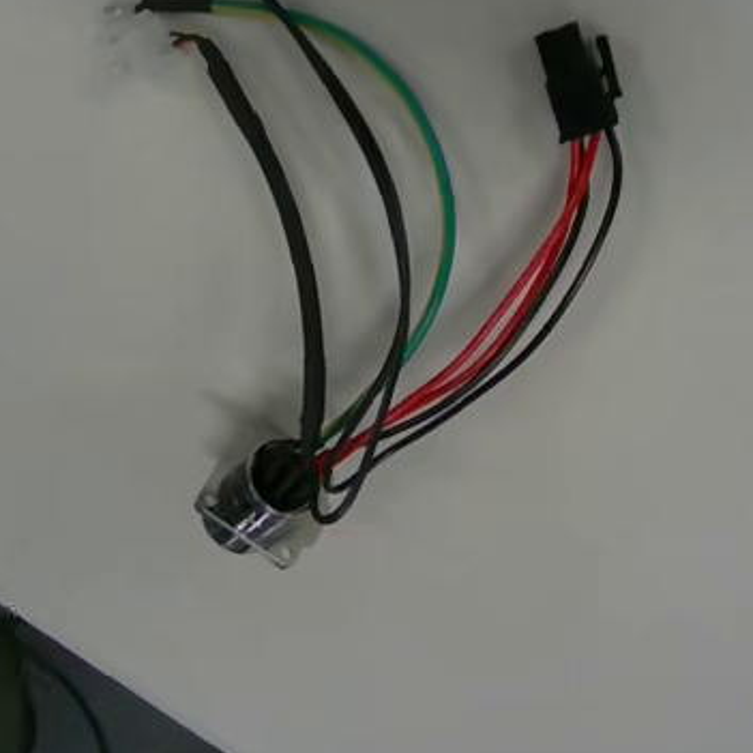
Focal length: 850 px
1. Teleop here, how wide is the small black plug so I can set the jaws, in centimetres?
Approximately 1.6 centimetres.
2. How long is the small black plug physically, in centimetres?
Best guess, 2.4 centimetres.
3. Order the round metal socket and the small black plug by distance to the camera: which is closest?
That's the small black plug.
